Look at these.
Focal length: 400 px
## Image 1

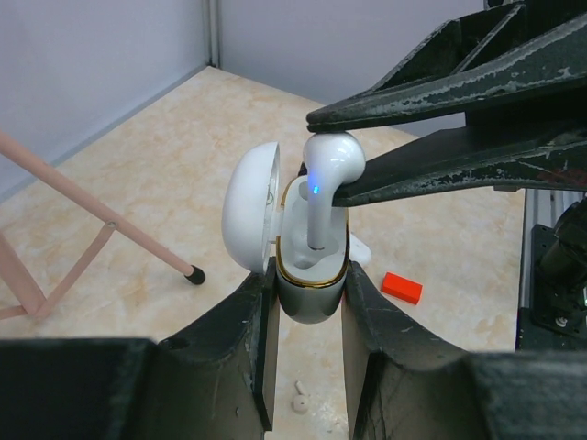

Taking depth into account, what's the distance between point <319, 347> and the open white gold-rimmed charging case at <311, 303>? About 14.3 inches.
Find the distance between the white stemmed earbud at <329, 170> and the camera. About 3.7 inches.
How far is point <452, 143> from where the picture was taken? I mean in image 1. About 4.1 inches.
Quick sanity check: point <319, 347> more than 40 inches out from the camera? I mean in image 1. No.
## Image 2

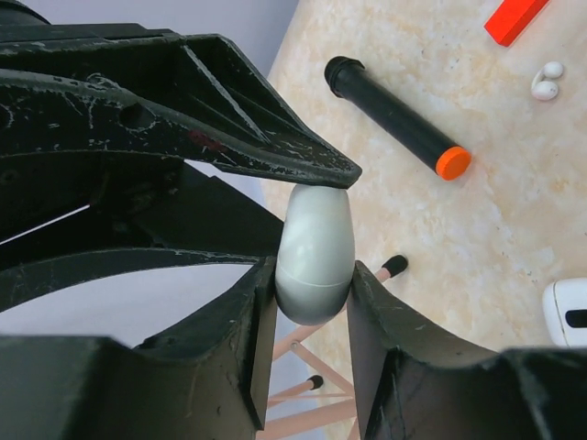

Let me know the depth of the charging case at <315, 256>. About 4.5 inches.
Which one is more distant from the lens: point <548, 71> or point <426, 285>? Point <426, 285>.
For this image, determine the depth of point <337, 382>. About 16.5 inches.
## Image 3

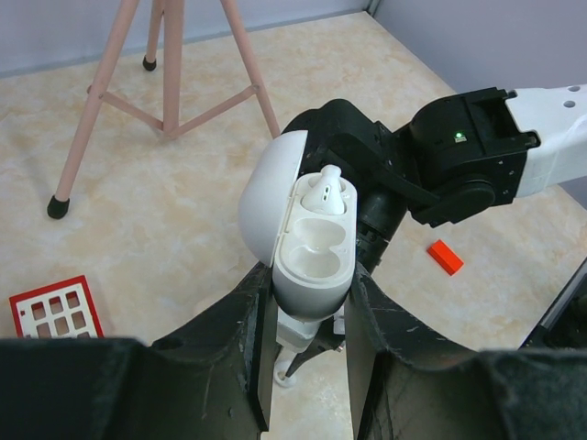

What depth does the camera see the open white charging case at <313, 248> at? About 4.7 inches.
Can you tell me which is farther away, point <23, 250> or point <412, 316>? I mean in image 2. Point <23, 250>.
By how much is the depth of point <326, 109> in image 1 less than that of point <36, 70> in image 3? 19.0 inches.
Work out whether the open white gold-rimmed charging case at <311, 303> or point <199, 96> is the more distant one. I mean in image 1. Point <199, 96>.
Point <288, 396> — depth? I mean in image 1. About 16.5 inches.
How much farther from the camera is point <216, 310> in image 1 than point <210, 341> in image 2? 0.8 inches.
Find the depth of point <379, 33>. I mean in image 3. About 35.4 inches.
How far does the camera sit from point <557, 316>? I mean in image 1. About 19.9 inches.
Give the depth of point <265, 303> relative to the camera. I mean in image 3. About 4.1 inches.
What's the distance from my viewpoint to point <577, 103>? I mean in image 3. About 10.1 inches.
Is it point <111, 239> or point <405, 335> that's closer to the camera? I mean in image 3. Point <405, 335>.
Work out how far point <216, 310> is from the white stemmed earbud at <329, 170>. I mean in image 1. About 1.7 inches.
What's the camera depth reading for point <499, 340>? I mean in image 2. About 13.3 inches.
